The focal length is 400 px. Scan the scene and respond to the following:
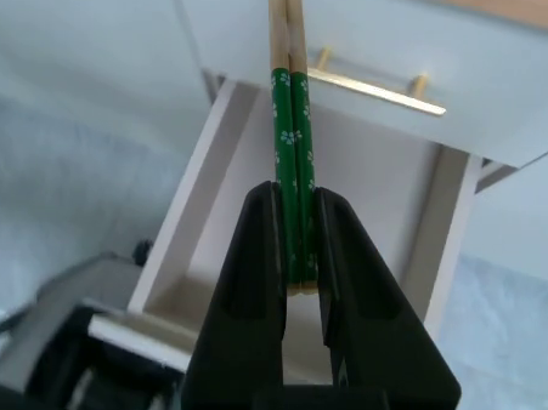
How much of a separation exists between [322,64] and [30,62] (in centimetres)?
57.3

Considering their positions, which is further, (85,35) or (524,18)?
(85,35)

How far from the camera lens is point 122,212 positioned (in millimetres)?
1051

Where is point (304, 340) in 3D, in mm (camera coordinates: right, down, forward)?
(44, 199, 581)

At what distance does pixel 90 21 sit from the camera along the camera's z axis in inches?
19.16

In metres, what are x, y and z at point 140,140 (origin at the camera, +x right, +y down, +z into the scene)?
(-0.324, -0.158, 0.957)

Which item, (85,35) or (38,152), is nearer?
(85,35)

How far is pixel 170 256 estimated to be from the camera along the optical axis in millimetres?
513

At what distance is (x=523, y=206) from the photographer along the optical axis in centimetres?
60.3

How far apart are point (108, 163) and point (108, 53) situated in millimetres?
566

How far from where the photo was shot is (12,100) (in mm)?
1017

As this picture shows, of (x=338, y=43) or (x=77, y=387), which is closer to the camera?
(x=338, y=43)

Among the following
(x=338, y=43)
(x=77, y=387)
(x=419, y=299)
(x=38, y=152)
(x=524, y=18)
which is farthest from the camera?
(x=38, y=152)

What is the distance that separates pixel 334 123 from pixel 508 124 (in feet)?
0.99

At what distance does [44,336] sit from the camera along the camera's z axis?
0.71 meters

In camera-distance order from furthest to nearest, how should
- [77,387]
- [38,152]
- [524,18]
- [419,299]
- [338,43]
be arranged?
1. [38,152]
2. [77,387]
3. [419,299]
4. [338,43]
5. [524,18]

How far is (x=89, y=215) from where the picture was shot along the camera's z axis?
1052mm

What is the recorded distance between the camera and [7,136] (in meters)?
1.09

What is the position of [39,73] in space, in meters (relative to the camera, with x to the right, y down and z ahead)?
(-0.443, -0.249, 0.740)

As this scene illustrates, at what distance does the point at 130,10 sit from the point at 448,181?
459 millimetres

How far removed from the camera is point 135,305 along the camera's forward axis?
18.66 inches

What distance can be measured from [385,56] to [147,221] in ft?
2.71

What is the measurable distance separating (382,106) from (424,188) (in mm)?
238
